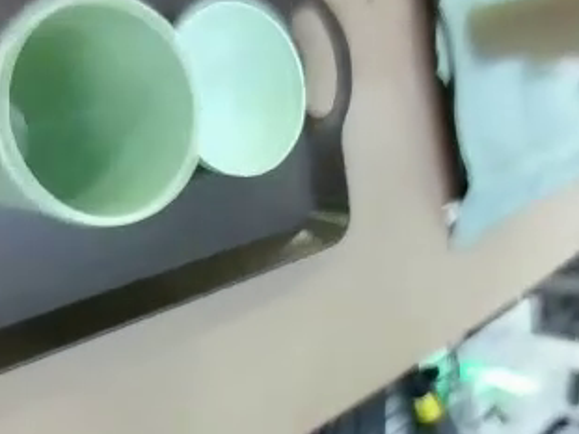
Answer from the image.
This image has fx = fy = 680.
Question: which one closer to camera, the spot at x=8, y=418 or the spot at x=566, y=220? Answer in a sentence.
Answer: Of the spot at x=8, y=418 and the spot at x=566, y=220, the lower depth value goes to the spot at x=8, y=418.

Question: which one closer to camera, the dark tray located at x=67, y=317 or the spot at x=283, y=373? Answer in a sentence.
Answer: Of the dark tray located at x=67, y=317 and the spot at x=283, y=373, the lower depth value goes to the dark tray located at x=67, y=317.

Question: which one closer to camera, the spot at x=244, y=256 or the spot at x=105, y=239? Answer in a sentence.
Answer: Of the spot at x=244, y=256 and the spot at x=105, y=239, the lower depth value goes to the spot at x=105, y=239.

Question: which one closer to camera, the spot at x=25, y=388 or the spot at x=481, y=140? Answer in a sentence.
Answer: Of the spot at x=25, y=388 and the spot at x=481, y=140, the lower depth value goes to the spot at x=25, y=388.

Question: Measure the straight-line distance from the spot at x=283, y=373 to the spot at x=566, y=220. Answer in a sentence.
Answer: distance from the spot at x=283, y=373 to the spot at x=566, y=220 is roughly 22.5 inches

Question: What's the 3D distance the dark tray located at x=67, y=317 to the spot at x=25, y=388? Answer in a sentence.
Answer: Between the dark tray located at x=67, y=317 and the spot at x=25, y=388, the distance is 2.1 inches.

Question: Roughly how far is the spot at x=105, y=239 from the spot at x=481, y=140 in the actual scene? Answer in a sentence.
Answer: From the spot at x=105, y=239 to the spot at x=481, y=140 it is 17.8 inches.

